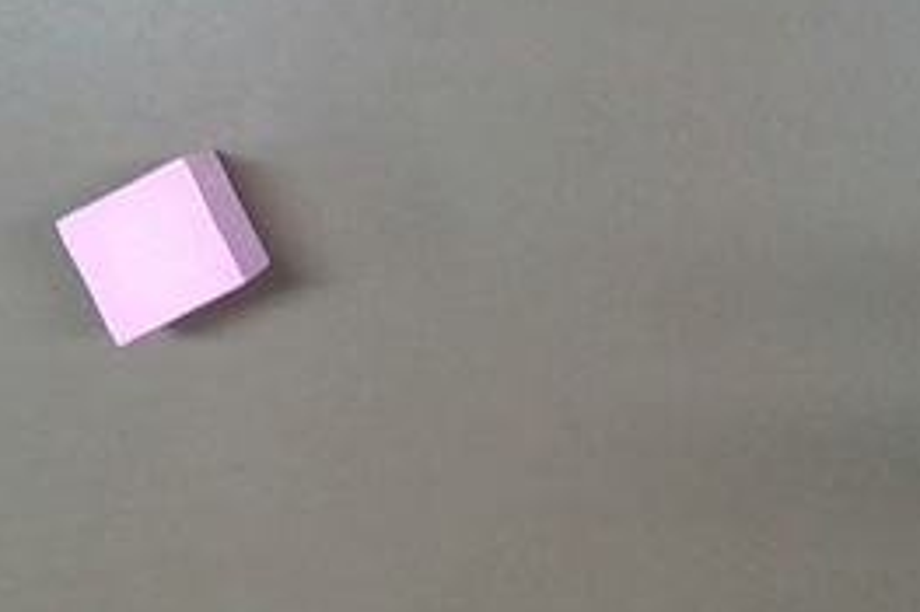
Estimate the pink block at pixel (166, 246)'s real width, not how big it looks in the image. I need it in cm. Just the number. 7.3
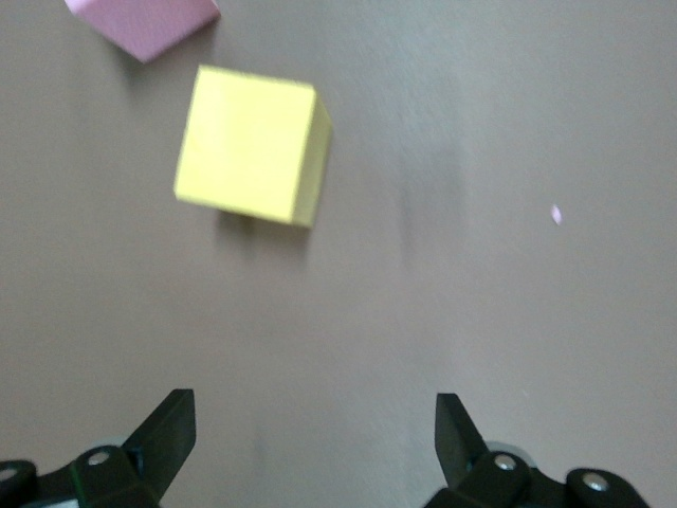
Estimate the yellow foam cube's real width, not how big it looks in the image. I need it in cm. Just the number. 7.7
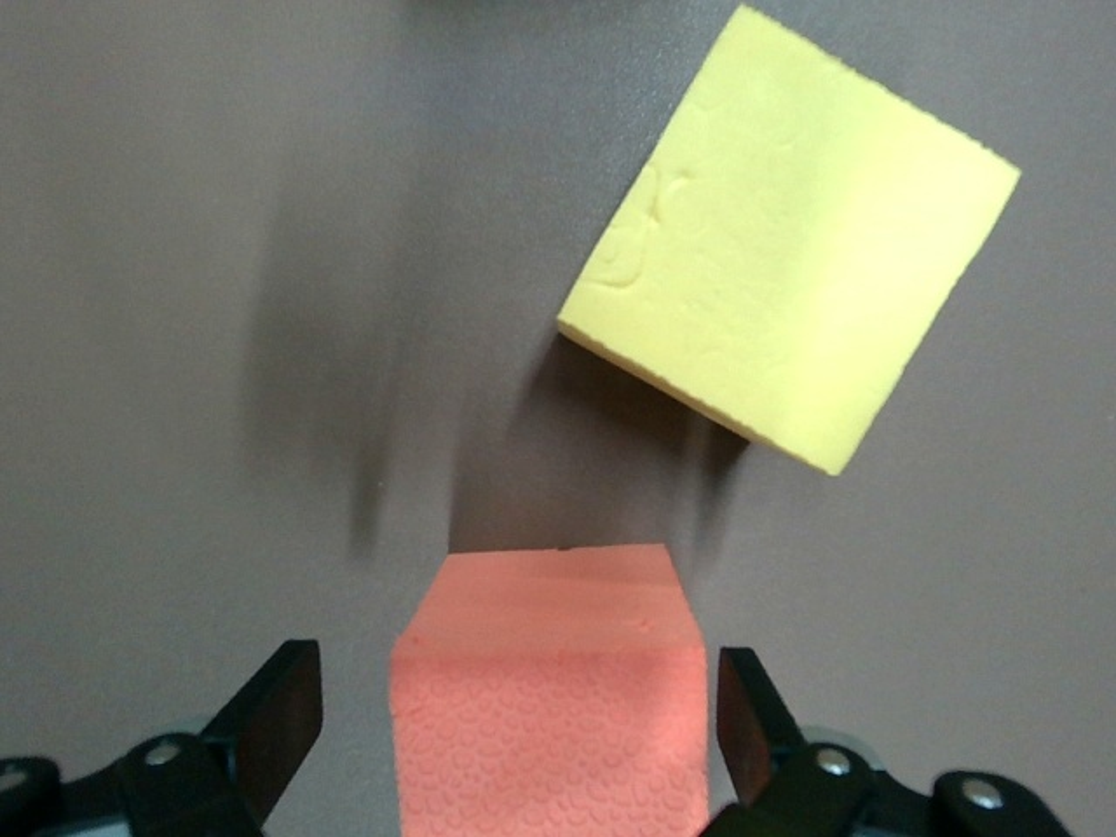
Estimate the pale yellow block at pixel (792, 236)'s real width, not how big it looks in the image. I need it in cm. Just the number. 5.8
